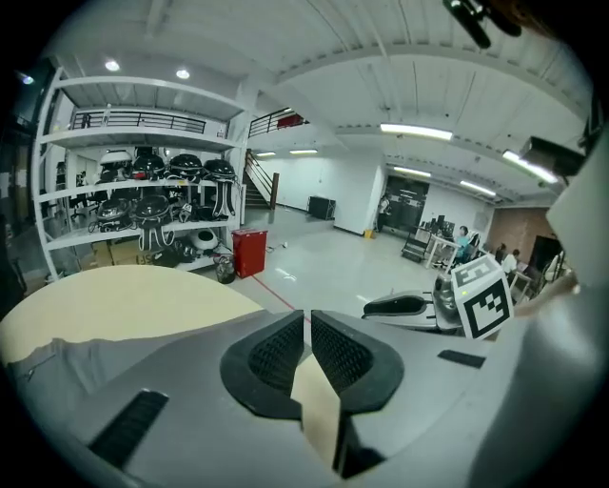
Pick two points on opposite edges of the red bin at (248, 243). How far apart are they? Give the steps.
True size ≈ 34.1 cm
Edge pixels: (234, 253), (265, 253)
Apparent size = 265 − 234 = 31 px
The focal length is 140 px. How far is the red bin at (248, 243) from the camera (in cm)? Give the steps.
Distance from the camera = focal length × true size ÷ apparent size = 140 × 34.1 ÷ 31 = 154.0 cm
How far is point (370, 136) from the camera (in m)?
2.809
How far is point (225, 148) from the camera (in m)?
1.280
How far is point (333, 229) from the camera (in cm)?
483.5
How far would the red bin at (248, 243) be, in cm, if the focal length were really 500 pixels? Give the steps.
Distance from the camera = focal length × true size ÷ apparent size = 500 × 34.1 ÷ 31 = 550.0 cm
